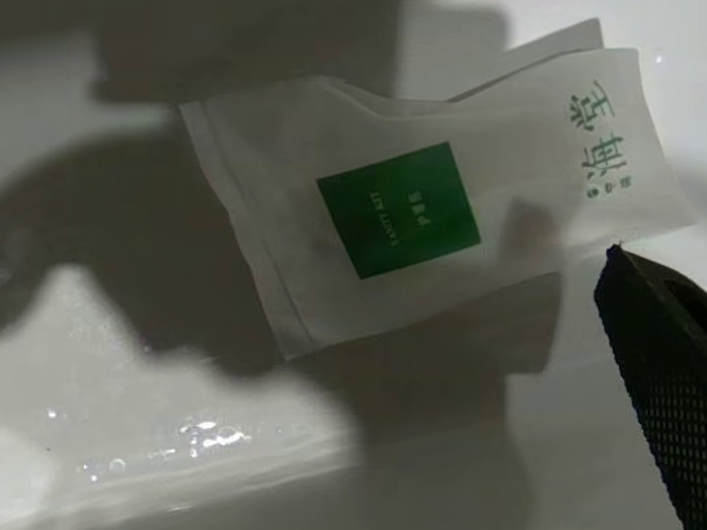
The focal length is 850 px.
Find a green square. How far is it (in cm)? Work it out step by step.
Location: (396, 199)
Opposite edges: (338, 230), (465, 191)
Span in pixels = √((465 − 338)² + (230 − 191)²) = 133 px
True span ≈ 2.7 cm
Depth = focal length × true span / span in pixels = 850 × 2.7 / 133 = 17.3 cm
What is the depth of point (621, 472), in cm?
20.8
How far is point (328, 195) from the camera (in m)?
0.178
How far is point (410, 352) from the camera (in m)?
0.210
